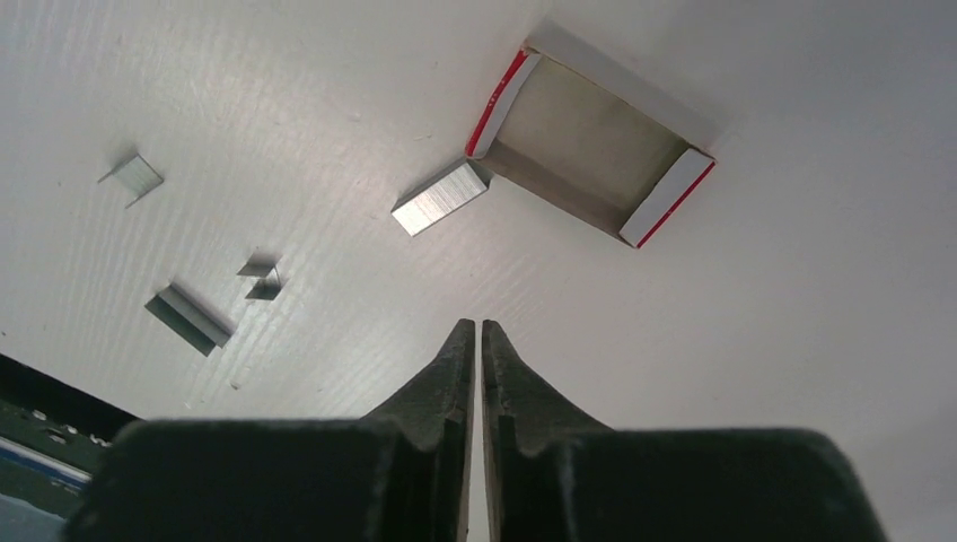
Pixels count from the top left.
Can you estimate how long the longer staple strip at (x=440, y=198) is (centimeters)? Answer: Roughly 3.4 cm
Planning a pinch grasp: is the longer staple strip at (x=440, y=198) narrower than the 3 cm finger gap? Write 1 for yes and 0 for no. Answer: 1
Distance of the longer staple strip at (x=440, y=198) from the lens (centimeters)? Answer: Roughly 17.1 cm
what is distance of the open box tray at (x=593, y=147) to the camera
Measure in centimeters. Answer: Roughly 15.6 cm
